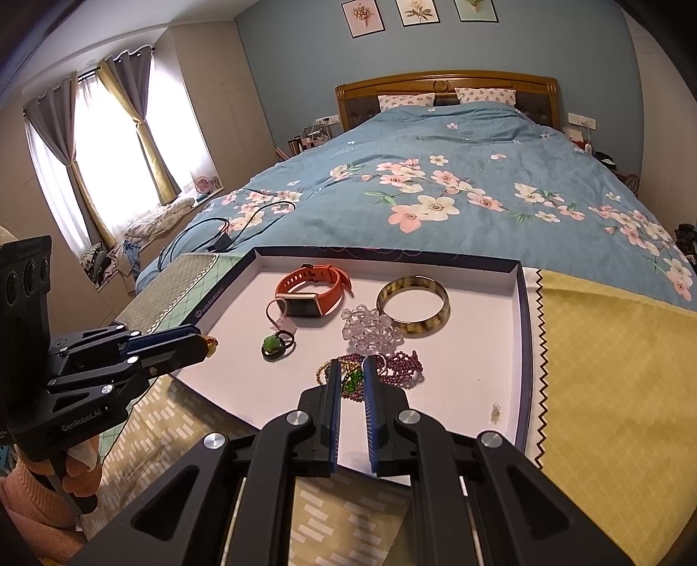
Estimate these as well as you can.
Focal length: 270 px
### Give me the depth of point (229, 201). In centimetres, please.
approximately 98.7 centimetres

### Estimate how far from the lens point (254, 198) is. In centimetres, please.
approximately 95.8 centimetres

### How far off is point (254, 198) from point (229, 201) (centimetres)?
approximately 13.0 centimetres

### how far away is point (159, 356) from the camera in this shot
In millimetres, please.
approximately 126 millimetres

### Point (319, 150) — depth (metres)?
approximately 1.283 metres

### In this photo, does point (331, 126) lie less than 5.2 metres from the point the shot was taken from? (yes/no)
yes

